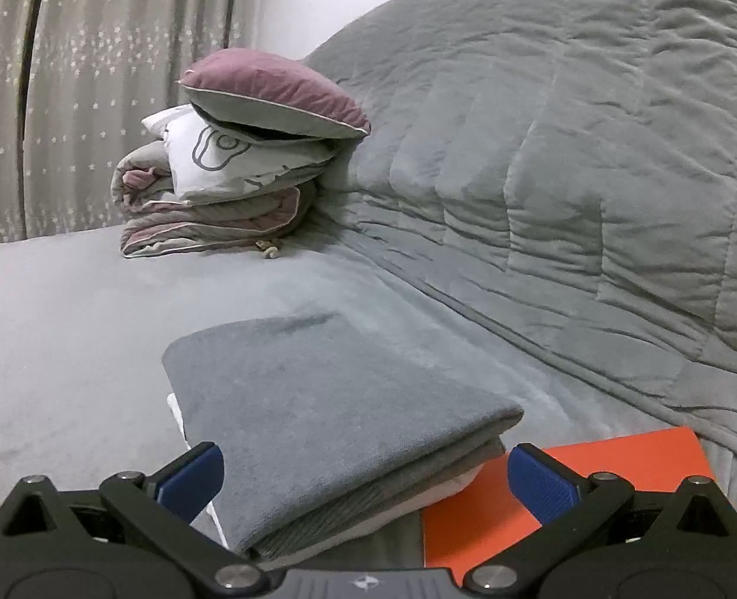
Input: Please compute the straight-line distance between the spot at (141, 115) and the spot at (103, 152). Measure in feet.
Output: 1.0 feet
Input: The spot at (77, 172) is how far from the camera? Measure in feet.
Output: 6.7 feet
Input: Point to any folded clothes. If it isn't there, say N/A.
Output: (327, 407)
